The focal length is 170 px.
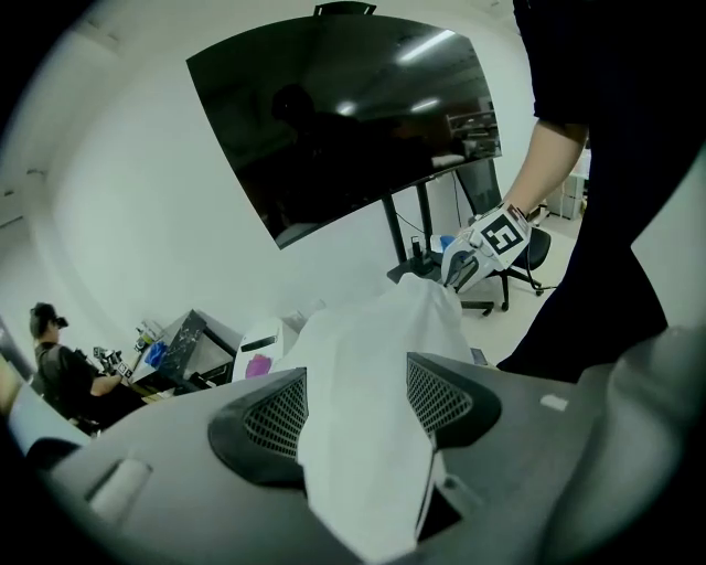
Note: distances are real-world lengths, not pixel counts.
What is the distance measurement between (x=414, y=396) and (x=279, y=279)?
1035mm

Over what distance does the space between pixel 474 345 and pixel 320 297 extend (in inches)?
43.21

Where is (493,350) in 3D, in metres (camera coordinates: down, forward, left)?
(0.463, 0.828, -0.872)

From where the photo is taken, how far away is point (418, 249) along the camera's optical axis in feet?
2.38

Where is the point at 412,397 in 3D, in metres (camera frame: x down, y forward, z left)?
(0.084, 0.098, -0.039)

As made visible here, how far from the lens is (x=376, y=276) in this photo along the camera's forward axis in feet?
3.97

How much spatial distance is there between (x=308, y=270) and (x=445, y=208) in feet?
3.43

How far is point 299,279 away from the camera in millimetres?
1035

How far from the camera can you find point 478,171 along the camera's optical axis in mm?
872

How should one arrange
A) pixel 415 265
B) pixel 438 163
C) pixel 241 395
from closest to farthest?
pixel 241 395
pixel 438 163
pixel 415 265

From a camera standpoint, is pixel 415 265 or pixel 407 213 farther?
pixel 407 213

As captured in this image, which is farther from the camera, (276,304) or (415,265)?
(276,304)

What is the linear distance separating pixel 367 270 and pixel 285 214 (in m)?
0.79

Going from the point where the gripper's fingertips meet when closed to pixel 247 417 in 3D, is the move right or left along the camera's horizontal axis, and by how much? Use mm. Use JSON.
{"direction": "left", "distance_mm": 52}

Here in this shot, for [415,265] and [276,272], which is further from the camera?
[276,272]

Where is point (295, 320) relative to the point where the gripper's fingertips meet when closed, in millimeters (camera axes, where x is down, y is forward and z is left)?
(261, 1043, 449)

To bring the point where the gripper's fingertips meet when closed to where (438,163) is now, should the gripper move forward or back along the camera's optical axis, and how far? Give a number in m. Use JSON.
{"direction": "forward", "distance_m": 0.426}

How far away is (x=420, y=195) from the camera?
74.0 cm

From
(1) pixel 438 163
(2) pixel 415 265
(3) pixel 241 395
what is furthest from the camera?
(2) pixel 415 265

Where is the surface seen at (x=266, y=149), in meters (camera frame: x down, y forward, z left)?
(-0.339, 0.346, 0.236)

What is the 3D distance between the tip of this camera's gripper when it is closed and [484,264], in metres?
0.29

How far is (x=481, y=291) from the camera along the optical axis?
3.896 ft

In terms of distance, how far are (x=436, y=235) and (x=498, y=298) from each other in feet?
2.72

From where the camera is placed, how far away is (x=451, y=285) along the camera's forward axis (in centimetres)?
33.5

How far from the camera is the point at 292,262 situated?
0.97 m

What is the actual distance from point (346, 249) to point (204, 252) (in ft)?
2.81

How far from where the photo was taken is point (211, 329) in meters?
0.97
